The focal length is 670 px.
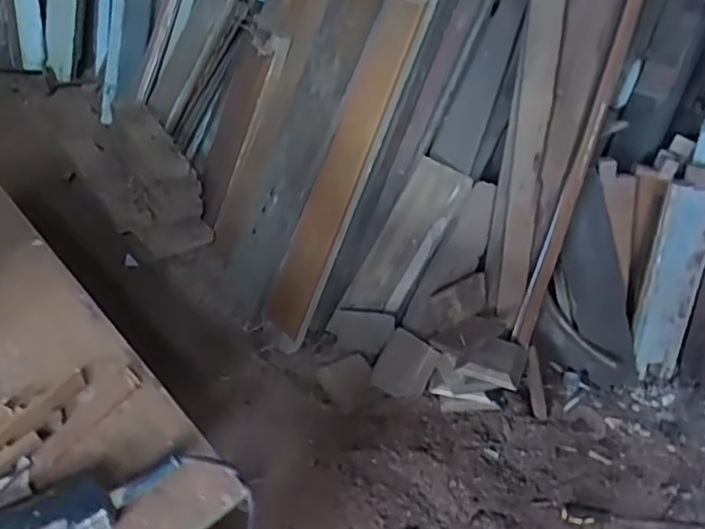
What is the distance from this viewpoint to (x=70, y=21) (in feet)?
8.112

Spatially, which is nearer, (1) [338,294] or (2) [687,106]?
(1) [338,294]

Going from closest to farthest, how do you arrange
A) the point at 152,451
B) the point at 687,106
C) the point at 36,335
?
1. the point at 152,451
2. the point at 36,335
3. the point at 687,106

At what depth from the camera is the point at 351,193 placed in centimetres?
153.5

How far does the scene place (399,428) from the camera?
5.046 feet

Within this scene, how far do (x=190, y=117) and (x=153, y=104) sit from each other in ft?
0.547

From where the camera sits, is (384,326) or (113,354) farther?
(384,326)

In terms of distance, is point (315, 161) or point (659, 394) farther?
point (659, 394)

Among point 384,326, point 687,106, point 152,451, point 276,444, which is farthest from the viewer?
point 687,106

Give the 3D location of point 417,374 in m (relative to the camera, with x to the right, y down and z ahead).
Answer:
(0.159, 0.270, 1.632)

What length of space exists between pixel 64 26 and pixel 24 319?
2090 millimetres

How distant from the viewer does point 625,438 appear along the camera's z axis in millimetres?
1621

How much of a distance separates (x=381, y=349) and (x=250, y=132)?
0.641m

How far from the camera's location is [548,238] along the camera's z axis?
1.679 meters

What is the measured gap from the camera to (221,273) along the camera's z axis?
1667 mm

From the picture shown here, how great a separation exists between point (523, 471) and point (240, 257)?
32.96 inches

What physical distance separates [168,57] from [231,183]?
0.606 meters

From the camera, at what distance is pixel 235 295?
1.639 meters

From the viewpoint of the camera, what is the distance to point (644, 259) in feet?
5.317

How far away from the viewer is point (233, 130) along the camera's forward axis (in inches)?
68.25

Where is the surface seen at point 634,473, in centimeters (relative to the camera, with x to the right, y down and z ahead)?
(66.1, 49.0, 156.1)

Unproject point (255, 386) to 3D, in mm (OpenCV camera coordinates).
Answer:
(-225, 285, 1551)

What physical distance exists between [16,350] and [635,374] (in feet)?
4.922
